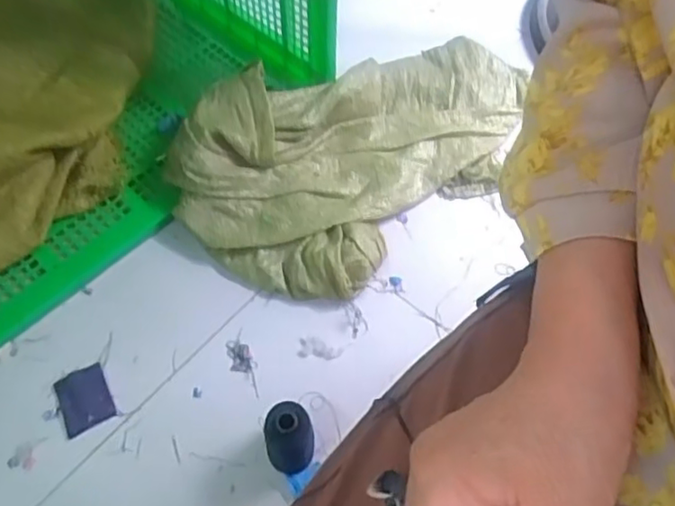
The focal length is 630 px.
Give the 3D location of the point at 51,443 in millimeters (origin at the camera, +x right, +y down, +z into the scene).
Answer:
(-350, 233, 801)

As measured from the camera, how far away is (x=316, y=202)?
0.938 metres

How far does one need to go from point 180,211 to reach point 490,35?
875 mm

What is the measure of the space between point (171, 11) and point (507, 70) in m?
0.627

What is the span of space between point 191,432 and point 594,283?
2.147ft

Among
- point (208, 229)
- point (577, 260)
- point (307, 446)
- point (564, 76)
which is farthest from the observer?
point (208, 229)

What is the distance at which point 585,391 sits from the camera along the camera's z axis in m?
0.238

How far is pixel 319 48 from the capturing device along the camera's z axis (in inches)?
40.56

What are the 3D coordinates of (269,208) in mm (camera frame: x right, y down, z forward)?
(-99, -66, 930)

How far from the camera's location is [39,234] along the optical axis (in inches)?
35.94

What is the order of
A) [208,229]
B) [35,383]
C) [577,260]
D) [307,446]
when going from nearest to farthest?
[577,260]
[307,446]
[35,383]
[208,229]

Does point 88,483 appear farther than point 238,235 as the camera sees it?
No

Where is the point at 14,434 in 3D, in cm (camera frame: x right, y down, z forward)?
(-39.9, 22.4, 81.0)

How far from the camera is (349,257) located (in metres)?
0.892

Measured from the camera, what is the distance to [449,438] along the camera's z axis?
0.243 meters

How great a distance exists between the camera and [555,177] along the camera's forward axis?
28.8cm

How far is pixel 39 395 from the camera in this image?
0.832 m

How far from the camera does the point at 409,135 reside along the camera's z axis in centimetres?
104.5

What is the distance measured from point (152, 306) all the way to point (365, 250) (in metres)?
0.308

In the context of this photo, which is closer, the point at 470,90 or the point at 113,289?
the point at 113,289

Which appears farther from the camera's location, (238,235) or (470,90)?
(470,90)

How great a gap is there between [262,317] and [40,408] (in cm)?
29.8

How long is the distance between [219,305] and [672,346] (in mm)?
723
